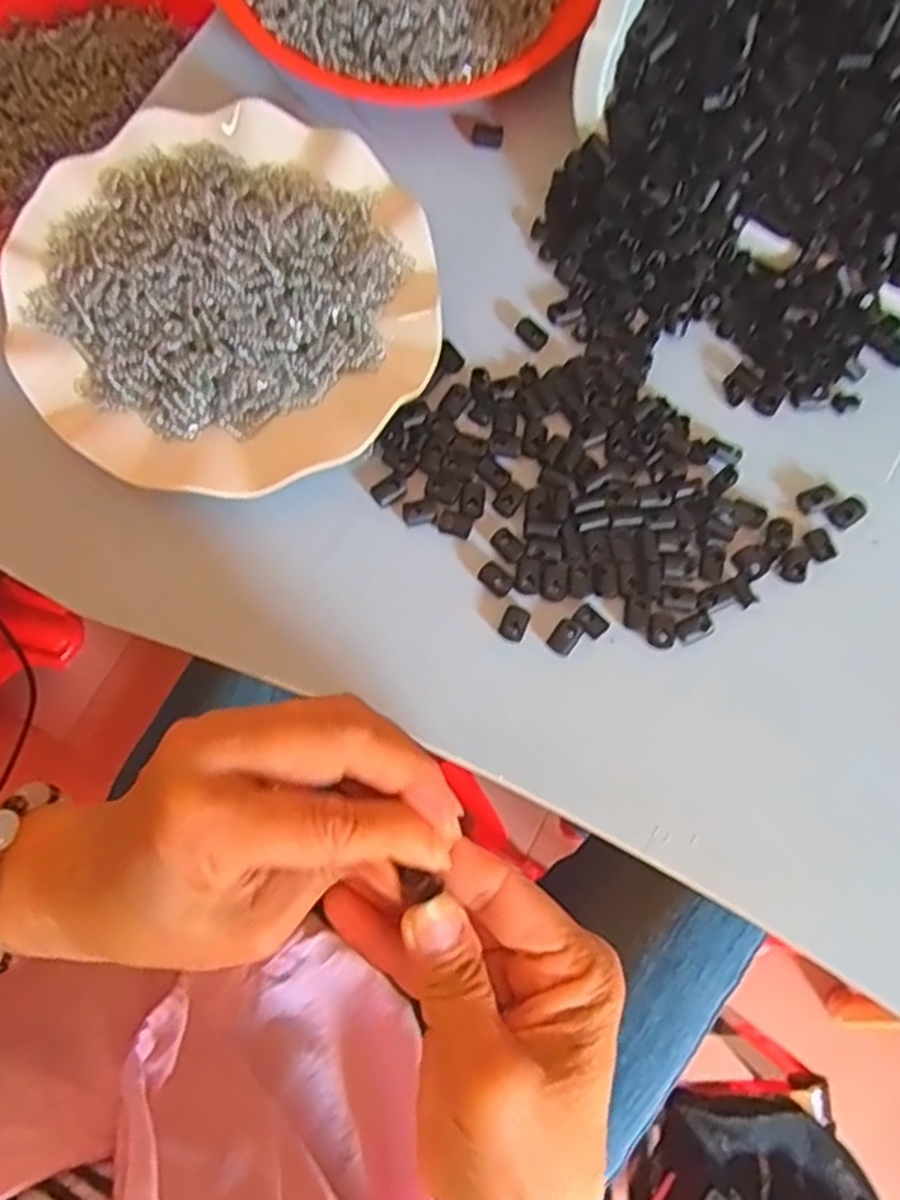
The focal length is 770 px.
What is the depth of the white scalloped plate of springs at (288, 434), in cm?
34.0
